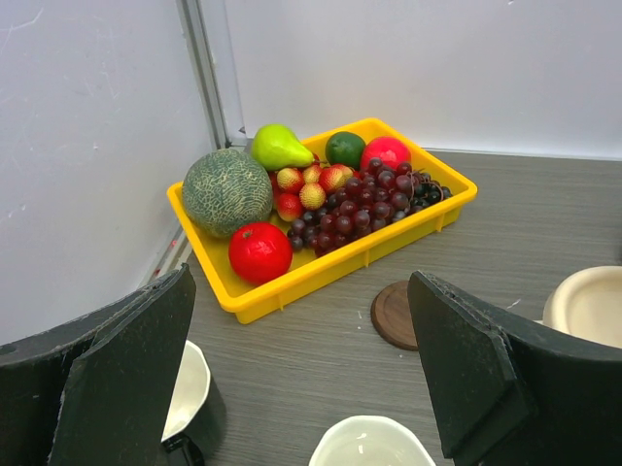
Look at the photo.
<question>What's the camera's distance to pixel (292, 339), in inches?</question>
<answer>Approximately 17.0 in.</answer>
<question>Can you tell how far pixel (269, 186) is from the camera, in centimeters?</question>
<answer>Approximately 50.5 cm.</answer>
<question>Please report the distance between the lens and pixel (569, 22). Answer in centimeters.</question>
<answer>Approximately 55.0 cm.</answer>
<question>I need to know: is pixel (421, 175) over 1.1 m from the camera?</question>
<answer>No.</answer>
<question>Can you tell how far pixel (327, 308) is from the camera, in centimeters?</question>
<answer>Approximately 46.0 cm.</answer>
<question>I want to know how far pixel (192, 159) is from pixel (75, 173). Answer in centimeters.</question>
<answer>Approximately 27.8 cm.</answer>
